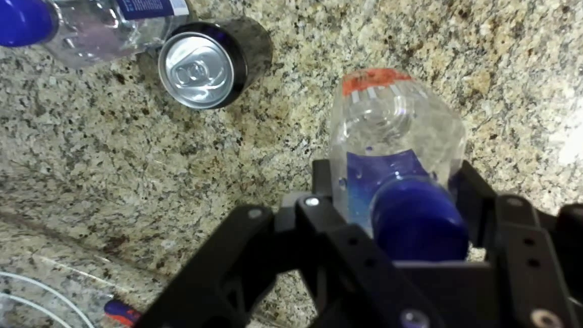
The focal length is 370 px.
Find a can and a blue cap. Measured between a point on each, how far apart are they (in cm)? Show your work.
Can: pixel (216, 53), depth ≈ 25.8 cm
Blue cap: pixel (25, 24), depth ≈ 19.8 cm
Gap in the image plane ≈ 8.4 cm
Depth gap = 25.8 - 19.8 = 6.0 cm
Straight-line distance = √(gap in the image plane² + depth gap²) = √(8.4² + 6.0²) = 10.3 cm
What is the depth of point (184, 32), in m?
0.25
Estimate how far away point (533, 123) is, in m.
0.38
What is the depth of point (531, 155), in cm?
39.6
